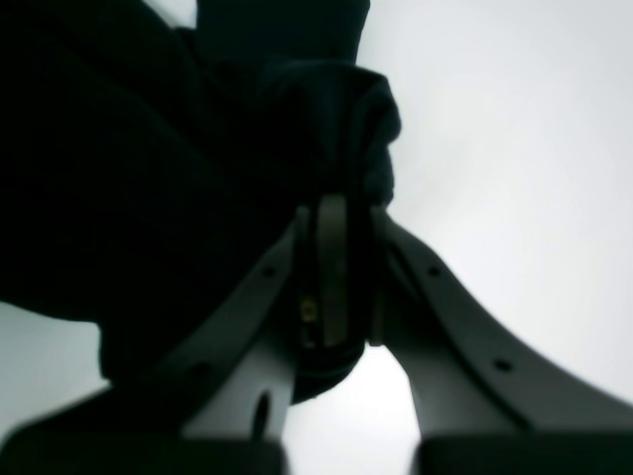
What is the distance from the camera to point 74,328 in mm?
203

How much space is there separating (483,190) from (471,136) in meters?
0.040

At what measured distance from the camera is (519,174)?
257 mm

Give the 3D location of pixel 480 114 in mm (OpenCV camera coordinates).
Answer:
(120, -90, 253)

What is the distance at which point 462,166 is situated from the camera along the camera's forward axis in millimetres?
248

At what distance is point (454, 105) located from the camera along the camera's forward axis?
0.249 m

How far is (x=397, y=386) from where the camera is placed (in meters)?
0.233

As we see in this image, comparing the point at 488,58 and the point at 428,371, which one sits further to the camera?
the point at 488,58

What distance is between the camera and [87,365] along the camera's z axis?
204 mm

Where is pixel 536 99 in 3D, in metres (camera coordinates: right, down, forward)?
(0.170, -0.107, 0.263)

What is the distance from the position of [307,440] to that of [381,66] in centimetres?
24.4

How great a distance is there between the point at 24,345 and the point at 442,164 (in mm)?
263

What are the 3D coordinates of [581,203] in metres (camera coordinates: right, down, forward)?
(0.212, -0.027, 0.269)

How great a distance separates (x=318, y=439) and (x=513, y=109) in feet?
0.879

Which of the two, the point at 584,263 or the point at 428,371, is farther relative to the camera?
the point at 584,263

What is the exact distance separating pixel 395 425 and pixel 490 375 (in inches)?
8.22

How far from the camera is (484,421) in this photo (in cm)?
5.3

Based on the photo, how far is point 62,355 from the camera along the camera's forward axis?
0.201 meters

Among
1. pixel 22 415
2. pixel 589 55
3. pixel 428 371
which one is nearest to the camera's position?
pixel 428 371

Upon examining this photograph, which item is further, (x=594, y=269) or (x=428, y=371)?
(x=594, y=269)

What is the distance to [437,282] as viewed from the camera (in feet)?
0.256

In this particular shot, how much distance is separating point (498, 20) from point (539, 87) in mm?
59

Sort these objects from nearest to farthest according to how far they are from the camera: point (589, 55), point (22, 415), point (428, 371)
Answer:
point (428, 371) < point (22, 415) < point (589, 55)
